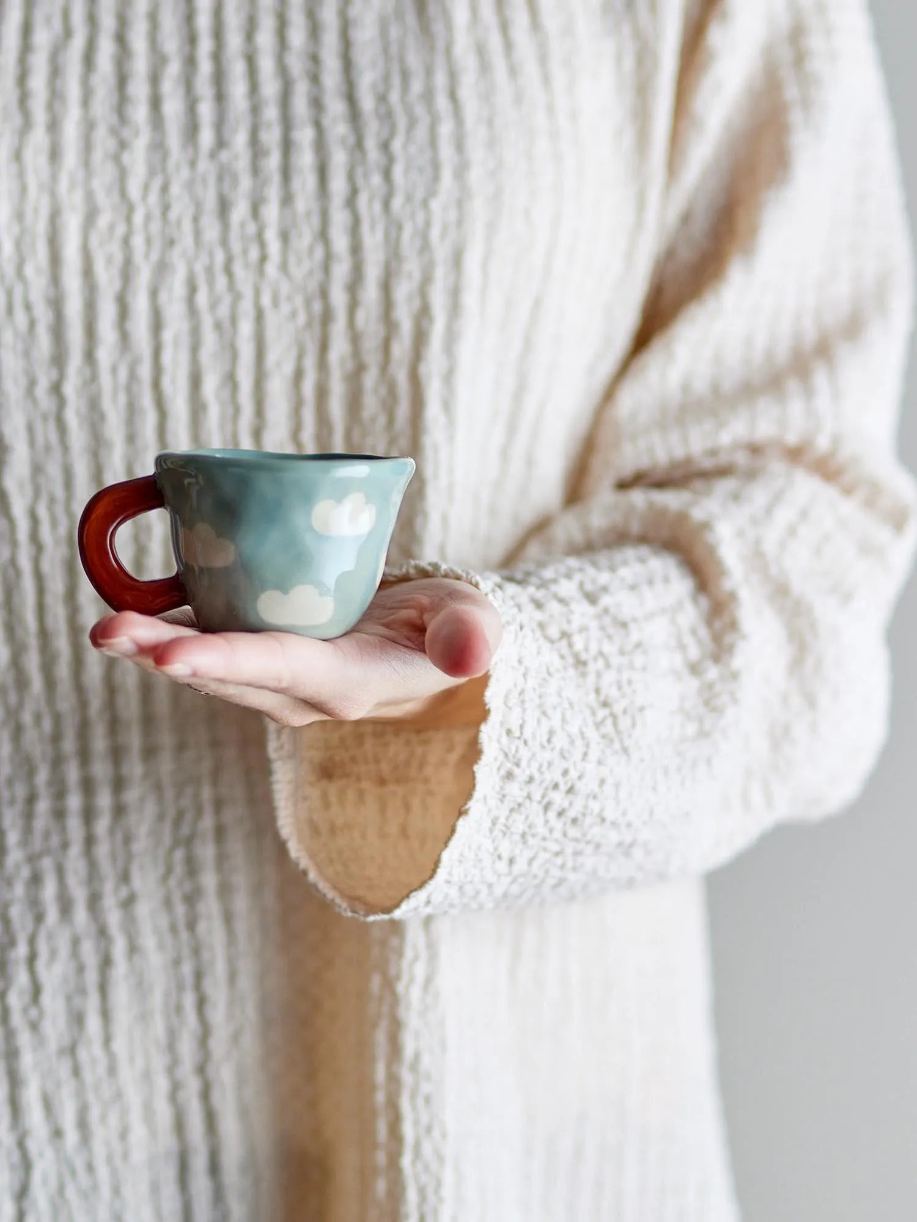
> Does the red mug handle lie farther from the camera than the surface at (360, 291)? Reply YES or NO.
NO
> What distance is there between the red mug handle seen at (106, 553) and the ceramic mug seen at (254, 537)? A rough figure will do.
0.06m
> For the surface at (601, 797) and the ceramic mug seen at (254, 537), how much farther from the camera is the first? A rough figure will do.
0.16m
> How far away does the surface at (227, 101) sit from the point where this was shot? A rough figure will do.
0.82m
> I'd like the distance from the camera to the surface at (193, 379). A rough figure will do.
0.82m
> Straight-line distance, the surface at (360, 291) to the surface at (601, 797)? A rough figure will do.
0.26m
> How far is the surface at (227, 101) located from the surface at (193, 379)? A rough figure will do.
0.13m
